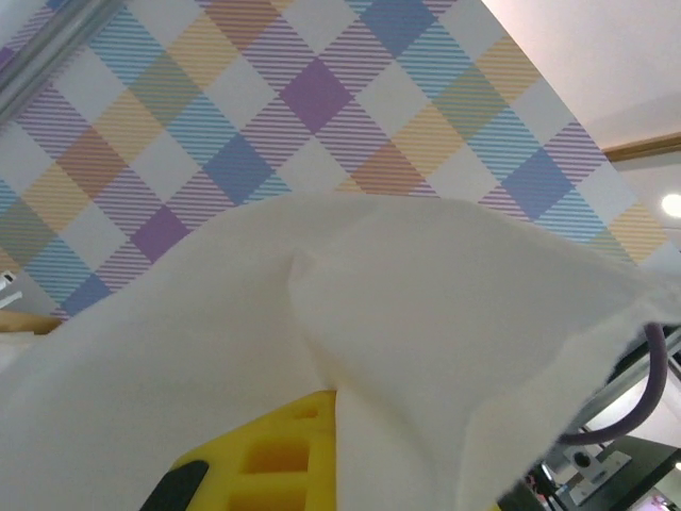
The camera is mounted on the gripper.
Is point (331, 465) set back farther from the camera than point (420, 35)? Yes or no? Answer: no
What's the camera depth reading for point (353, 32)? Answer: about 0.668 m
Camera distance of point (234, 184)? Answer: about 0.703 m
What's the camera depth reading for point (610, 250)? Answer: about 0.715 m
Estimate depth: point (48, 145). Answer: about 0.694 m
If I'm looking through this camera, how far away is point (187, 180)? Answer: about 0.702 m
